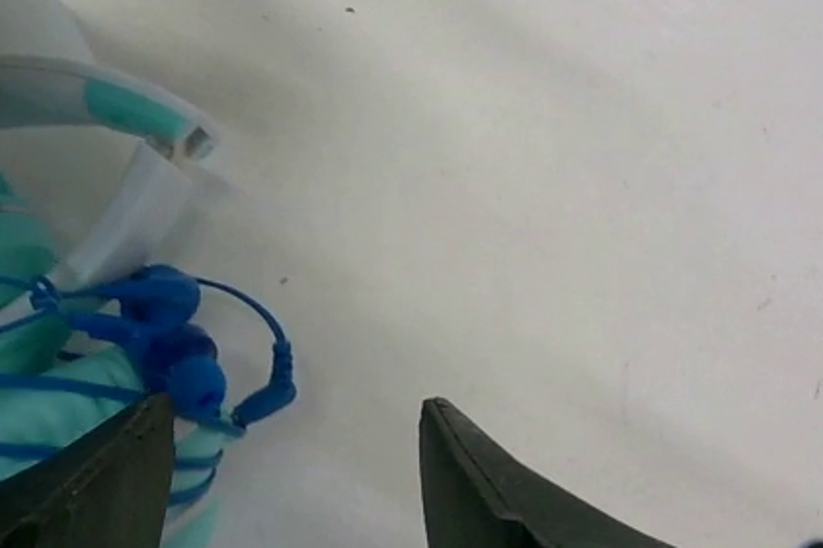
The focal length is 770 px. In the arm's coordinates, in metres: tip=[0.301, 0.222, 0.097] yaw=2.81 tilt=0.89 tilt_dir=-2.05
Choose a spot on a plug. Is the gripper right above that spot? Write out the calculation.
Plug: at (281, 371)
Where the gripper would land: (256, 381)
Gap right in the image: about 0.007 m
Gap up in the image: about 0.004 m
Image right, in the arm's axes = (cos(yaw), sin(yaw)) = (cos(2.81), sin(2.81)) = (-0.946, 0.326)
Image up, in the arm's axes = (-sin(yaw), cos(yaw)) = (-0.326, -0.946)
Move = gap right * image right + gap up * image up = 0.007 * (-0.946, 0.326) + 0.004 * (-0.326, -0.946) = (-0.008, -0.002) m
Target = tip + move = (0.301, 0.222) + (-0.008, -0.002) = (0.293, 0.220) m
Length of the move = sqrt((-0.008)^2 + (-0.002)^2) = 0.008 m
Lined up (within 0.02 m)? 0.008 < 0.02, so yes
